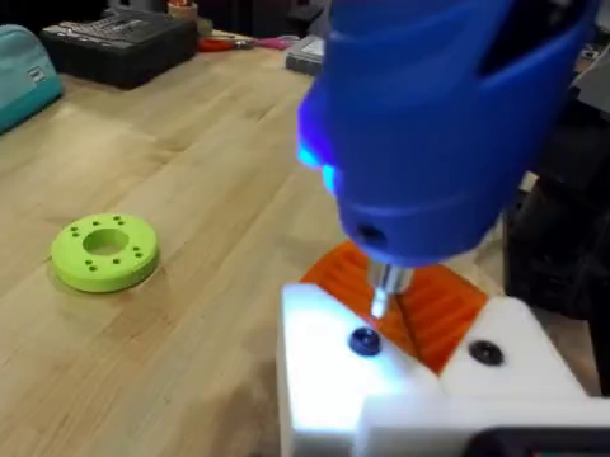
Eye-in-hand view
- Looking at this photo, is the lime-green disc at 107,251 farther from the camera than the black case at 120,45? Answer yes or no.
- No
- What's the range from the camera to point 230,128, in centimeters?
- 63.3 centimeters
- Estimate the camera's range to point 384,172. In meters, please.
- 0.109 meters
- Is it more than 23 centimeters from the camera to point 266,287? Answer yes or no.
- Yes
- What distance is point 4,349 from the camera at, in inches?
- 12.2 inches
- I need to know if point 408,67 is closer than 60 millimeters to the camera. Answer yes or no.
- No
